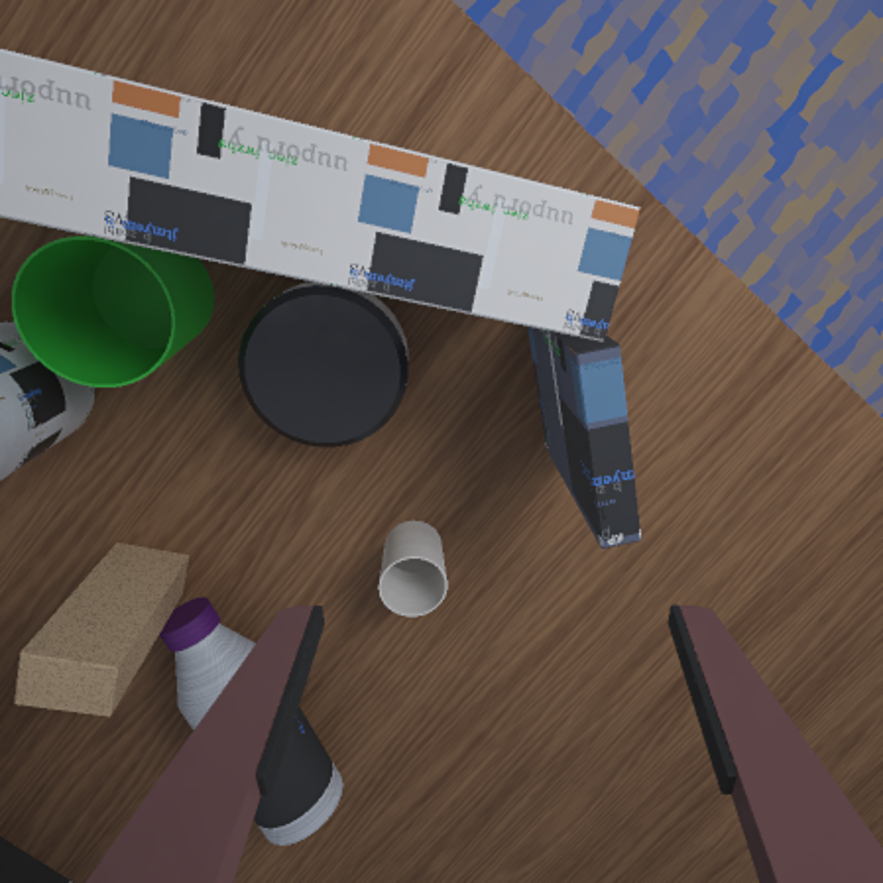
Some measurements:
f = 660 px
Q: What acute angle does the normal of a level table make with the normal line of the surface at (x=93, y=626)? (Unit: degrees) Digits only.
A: 90
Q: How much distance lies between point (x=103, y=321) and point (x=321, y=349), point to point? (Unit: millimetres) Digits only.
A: 115
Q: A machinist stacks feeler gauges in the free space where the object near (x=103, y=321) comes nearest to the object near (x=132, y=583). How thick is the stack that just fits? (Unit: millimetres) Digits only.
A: 117
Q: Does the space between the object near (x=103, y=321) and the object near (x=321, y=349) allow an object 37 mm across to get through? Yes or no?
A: No
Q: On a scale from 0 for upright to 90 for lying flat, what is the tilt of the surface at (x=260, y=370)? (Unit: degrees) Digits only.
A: 90
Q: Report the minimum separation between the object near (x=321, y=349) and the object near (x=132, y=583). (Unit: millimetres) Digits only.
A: 106
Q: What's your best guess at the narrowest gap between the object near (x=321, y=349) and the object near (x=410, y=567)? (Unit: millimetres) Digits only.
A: 67
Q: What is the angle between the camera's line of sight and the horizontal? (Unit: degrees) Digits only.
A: 70
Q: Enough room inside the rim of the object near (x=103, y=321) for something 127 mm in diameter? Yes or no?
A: No
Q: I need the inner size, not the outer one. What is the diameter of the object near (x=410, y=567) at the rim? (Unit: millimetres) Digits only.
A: 35
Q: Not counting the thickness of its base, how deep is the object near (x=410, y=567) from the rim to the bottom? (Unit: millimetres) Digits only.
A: 44
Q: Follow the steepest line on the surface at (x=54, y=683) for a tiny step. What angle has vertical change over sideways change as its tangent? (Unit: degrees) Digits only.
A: 0
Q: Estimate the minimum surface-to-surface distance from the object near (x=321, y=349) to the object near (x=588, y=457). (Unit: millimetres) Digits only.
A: 69
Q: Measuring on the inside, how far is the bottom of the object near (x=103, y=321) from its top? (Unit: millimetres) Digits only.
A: 64
